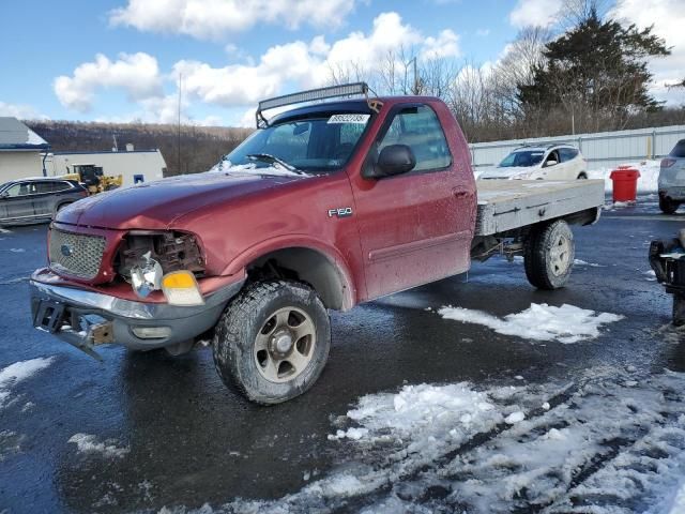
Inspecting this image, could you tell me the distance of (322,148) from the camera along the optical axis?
423 centimetres

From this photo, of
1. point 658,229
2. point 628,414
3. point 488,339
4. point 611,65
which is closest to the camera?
point 628,414

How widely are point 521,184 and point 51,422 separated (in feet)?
19.4

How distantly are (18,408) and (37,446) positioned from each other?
0.71m

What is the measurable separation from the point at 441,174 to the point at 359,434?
228cm

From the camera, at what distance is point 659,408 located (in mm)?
3307

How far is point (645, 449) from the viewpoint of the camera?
112 inches

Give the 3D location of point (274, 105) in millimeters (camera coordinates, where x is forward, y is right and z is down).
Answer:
(4969, -614, -1368)

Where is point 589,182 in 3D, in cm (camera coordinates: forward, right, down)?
(656, 294, -89)

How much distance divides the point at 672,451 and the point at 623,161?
26.9 metres

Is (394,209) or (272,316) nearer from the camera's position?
(272,316)

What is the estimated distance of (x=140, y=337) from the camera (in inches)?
123

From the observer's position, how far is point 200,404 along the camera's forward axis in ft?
12.3

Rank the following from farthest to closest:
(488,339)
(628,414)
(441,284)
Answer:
(441,284) → (488,339) → (628,414)

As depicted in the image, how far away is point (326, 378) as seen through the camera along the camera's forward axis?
4.06 meters

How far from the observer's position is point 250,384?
335 cm

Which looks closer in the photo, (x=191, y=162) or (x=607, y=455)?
(x=607, y=455)

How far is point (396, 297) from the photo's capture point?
6461 millimetres

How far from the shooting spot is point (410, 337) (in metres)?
4.95

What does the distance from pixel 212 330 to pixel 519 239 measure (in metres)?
3.96

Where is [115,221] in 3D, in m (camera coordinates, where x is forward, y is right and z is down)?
(3.23, -1.34, -0.21)

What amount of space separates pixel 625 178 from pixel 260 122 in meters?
14.3

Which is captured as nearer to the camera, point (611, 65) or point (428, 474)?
point (428, 474)
